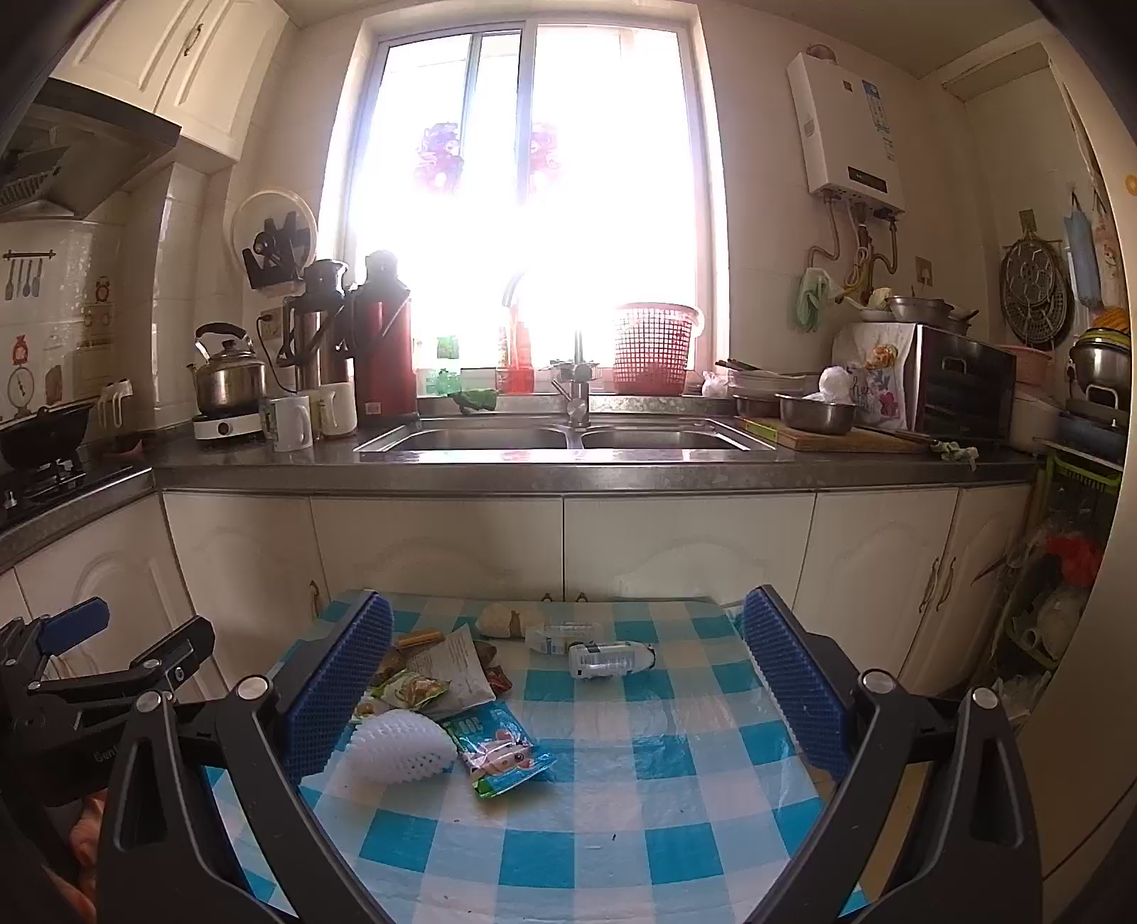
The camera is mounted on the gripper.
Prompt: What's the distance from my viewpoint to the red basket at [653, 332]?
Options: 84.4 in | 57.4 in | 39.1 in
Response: 39.1 in

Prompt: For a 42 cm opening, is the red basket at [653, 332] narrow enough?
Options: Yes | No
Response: Yes

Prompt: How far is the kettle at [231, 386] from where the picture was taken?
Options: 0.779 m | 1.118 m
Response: 0.779 m

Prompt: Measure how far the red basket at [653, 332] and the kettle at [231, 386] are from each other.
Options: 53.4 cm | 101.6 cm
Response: 101.6 cm

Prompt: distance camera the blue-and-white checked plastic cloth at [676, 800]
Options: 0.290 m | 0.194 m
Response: 0.290 m

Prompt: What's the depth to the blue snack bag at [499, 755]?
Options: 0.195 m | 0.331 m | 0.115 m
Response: 0.331 m

